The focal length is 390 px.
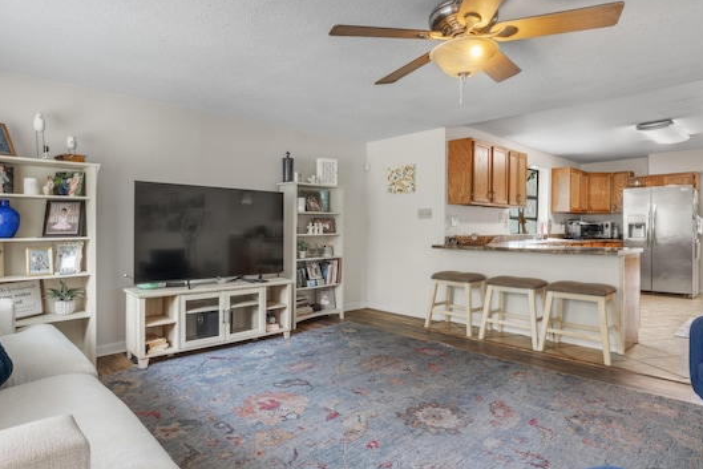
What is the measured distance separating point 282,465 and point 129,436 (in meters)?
0.79

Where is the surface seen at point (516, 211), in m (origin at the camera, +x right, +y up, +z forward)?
(2.61, 0.36, 6.17)

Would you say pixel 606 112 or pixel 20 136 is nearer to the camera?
pixel 20 136

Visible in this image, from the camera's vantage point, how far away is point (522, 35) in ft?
6.12

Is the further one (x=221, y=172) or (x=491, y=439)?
(x=221, y=172)

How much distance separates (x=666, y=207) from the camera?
6271 millimetres

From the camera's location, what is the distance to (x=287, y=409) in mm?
2386

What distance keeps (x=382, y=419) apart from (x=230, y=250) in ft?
7.30

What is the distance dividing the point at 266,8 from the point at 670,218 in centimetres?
700

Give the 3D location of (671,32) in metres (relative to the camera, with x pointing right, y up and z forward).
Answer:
(1.88, 1.19, 2.29)

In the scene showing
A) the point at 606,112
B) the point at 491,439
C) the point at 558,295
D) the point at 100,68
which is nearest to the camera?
the point at 491,439

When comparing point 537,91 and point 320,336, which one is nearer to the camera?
point 537,91

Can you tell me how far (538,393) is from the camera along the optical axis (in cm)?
262

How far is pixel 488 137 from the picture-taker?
203 inches

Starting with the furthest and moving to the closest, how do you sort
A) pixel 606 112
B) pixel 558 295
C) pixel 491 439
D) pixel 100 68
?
pixel 606 112 > pixel 558 295 > pixel 100 68 > pixel 491 439

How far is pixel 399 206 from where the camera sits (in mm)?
5076

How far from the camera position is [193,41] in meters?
2.42

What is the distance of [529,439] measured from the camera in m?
2.07

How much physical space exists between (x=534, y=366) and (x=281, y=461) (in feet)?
7.34

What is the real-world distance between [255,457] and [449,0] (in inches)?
93.4

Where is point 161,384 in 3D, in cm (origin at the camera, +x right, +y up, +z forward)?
(-135, -107, 276)

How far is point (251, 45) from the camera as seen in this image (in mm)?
2481

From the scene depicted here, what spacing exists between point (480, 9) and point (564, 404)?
2.32 metres
